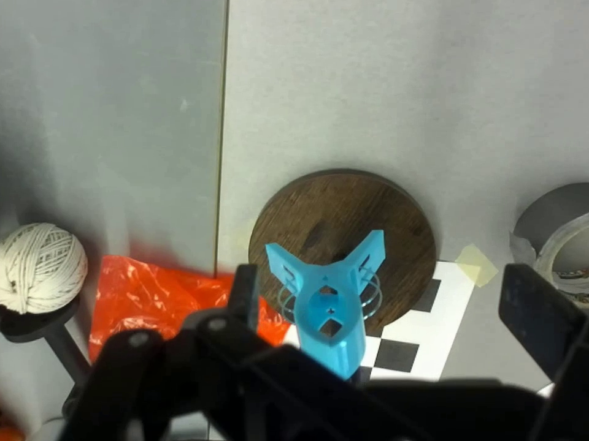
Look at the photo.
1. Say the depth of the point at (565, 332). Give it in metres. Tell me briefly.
The point at (565, 332) lies at roughly 0.124 m from the camera.
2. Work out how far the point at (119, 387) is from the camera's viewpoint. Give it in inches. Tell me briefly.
From the lens, the point at (119, 387) is about 3.6 in away.
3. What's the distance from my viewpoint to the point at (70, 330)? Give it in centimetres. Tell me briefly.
Relative to the camera, the point at (70, 330) sits at a depth of 47.6 cm.
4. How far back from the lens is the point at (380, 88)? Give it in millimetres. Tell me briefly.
The camera sees the point at (380, 88) at a depth of 348 mm.
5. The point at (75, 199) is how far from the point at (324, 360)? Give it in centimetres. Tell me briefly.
The distance separating the point at (324, 360) and the point at (75, 199) is roughly 30.7 cm.
